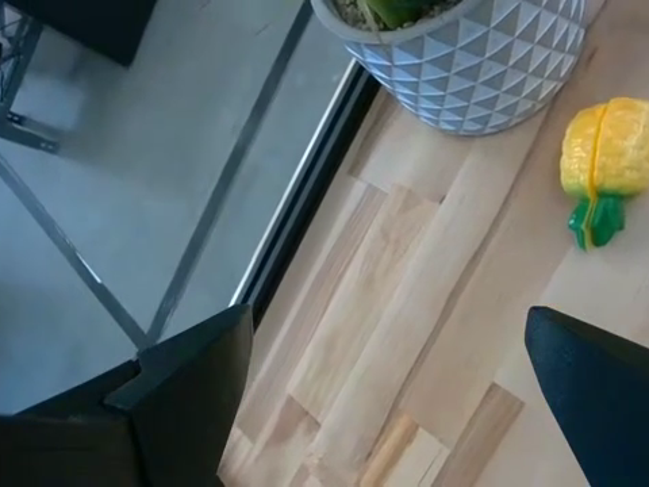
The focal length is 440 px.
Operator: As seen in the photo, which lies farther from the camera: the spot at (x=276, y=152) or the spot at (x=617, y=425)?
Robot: the spot at (x=276, y=152)
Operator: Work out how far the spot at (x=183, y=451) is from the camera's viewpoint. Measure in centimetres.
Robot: 7.3 cm
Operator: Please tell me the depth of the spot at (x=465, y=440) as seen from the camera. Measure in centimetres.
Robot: 27.0 cm
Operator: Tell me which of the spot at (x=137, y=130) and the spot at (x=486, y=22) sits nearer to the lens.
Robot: the spot at (x=486, y=22)
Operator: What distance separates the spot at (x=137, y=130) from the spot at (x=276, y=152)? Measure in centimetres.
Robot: 97.0 cm
